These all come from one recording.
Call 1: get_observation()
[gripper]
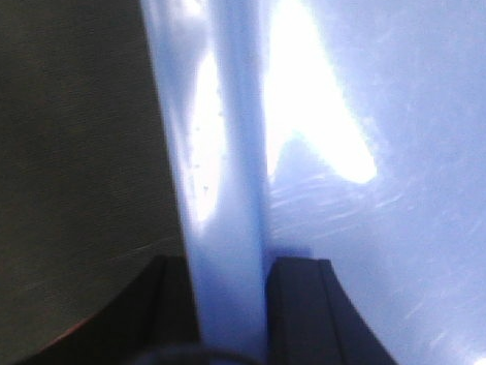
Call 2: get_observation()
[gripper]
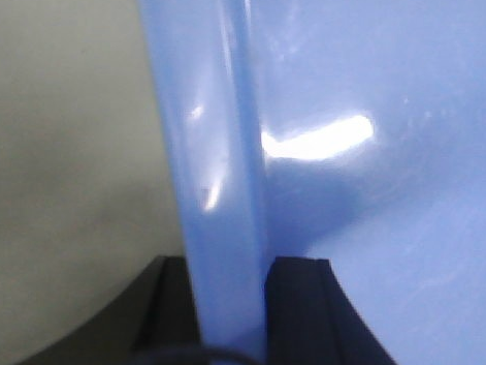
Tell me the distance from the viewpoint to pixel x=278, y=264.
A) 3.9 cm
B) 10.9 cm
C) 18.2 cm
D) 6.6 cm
B)

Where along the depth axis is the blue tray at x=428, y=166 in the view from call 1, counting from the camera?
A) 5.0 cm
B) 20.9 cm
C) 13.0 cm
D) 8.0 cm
C)

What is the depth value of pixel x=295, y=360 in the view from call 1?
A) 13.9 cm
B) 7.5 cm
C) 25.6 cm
B)

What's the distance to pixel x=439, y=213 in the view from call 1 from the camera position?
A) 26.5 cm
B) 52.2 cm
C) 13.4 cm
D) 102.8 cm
C)

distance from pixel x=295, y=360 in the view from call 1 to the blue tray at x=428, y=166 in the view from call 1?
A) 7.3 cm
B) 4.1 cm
A)

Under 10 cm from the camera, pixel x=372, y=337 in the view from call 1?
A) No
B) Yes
B)

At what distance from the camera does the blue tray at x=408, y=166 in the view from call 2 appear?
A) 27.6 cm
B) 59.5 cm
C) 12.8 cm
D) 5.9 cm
C)

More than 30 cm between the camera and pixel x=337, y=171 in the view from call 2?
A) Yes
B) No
B)

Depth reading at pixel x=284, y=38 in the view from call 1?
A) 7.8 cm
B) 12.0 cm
B)

